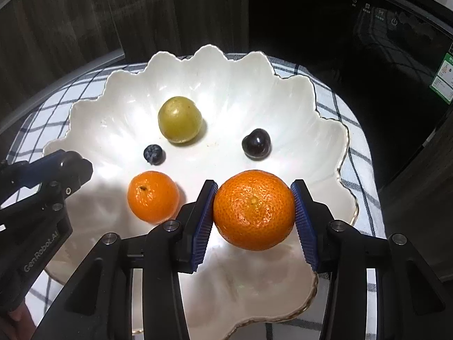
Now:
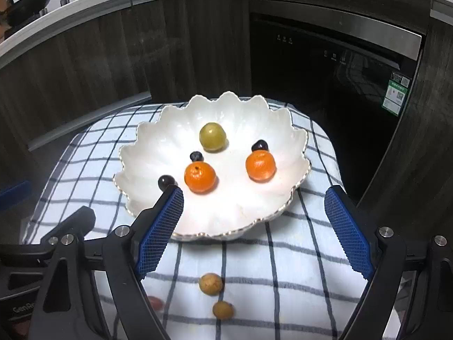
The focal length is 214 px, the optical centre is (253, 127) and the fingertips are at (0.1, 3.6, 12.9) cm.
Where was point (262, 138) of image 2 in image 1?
[261, 126]
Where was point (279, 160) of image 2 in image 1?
[289, 169]
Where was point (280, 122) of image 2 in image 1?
[295, 101]
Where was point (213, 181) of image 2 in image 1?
[174, 207]
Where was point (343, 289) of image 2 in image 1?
out of view
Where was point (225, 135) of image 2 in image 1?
[201, 117]
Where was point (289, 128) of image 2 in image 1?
[311, 114]
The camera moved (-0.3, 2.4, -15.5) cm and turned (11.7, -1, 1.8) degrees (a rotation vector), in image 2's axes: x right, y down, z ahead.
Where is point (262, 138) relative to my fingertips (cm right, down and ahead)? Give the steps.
Same point in image 1: (261, 126)
Lens distortion: small
Corrected for the turn = (261, 126) rotated by (-11.7, 1, -1.8) degrees = (266, 170)
Shift in y = 170 − 138 = 32 px
Pixels from centre = 170 − 127 = 43 px
Depth = (focal length × move down − pixels from centre × move ahead) ÷ shift = (214 × 2.4 − 43 × (-15.5)) ÷ 32 = (513.6 − (-666.5)) ÷ 32 = 1180.1 ÷ 32 = 36.9 cm
Right of the camera = (x − centre x) × depth ÷ focal length = (262 − 253) × 36.9 ÷ 214 = 1.6 cm
Down from the camera = (y − centre y) × depth ÷ focal length = (138 − 127) × 36.9 ÷ 214 = 1.9 cm
Offset = (right, down, depth) − fingertips = (1.6, 1.9, 36.9) − (0.1, 3.6, 12.9) = (1.5, -1.7, 24.0) cm
Would closing now pinch that exact spot? no
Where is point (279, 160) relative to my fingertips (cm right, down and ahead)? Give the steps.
Same point in image 1: (289, 169)
Lens distortion: small
Corrected for the turn = (289, 169) rotated by (-11.7, 1, -1.8) degrees = (297, 216)
Shift in y = 216 − 160 = 56 px
Pixels from centre = 216 − 127 = 89 px
Depth = (focal length × move down − pixels from centre × move ahead) ÷ shift = (214 × 2.4 − 89 × (-15.5)) ÷ 56 = (513.6 − (-1379.5)) ÷ 56 = 1893.1 ÷ 56 = 33.8 cm
Right of the camera = (x − centre x) × depth ÷ focal length = (279 − 253) × 33.8 ÷ 214 = 4.1 cm
Down from the camera = (y − centre y) × depth ÷ focal length = (160 − 127) × 33.8 ÷ 214 = 5.2 cm
Offset = (right, down, depth) − fingertips = (4.1, 5.2, 33.8) − (0.1, 3.6, 12.9) = (4.0, 1.6, 20.9) cm
Would closing now pinch that exact spot? no
